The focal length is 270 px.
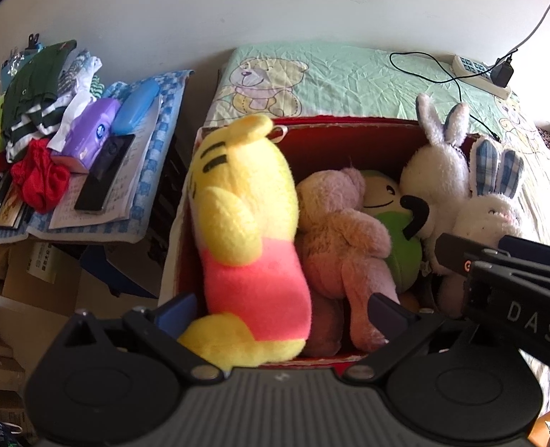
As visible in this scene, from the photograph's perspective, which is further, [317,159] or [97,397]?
[317,159]

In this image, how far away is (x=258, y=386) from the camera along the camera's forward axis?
54mm

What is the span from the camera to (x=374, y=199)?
0.234m

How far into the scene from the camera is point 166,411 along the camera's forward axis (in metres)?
0.043

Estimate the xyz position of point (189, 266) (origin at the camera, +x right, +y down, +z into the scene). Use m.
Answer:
(-0.059, 0.029, 0.174)

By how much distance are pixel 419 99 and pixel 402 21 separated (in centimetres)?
45.9

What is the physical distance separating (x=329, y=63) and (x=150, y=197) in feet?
1.436

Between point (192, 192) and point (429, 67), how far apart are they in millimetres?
634

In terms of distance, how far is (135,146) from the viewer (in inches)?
16.56

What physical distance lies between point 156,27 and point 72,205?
0.460m

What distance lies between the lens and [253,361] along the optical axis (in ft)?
0.420

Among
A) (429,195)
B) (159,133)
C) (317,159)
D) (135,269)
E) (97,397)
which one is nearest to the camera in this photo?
(97,397)

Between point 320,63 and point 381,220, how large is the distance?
16.79 inches

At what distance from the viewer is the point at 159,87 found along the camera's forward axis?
486 millimetres

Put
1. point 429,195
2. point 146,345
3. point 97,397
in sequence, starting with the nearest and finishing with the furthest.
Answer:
1. point 97,397
2. point 146,345
3. point 429,195

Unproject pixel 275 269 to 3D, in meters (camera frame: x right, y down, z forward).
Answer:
(0.000, 0.028, 0.162)

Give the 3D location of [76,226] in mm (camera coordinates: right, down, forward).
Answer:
(-337, 2, 359)

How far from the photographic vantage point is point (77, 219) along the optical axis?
14.25 inches

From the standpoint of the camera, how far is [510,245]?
0.127 meters

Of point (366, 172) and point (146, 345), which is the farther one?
point (366, 172)

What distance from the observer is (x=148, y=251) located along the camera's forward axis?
672 mm

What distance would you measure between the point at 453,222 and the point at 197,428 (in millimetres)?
238
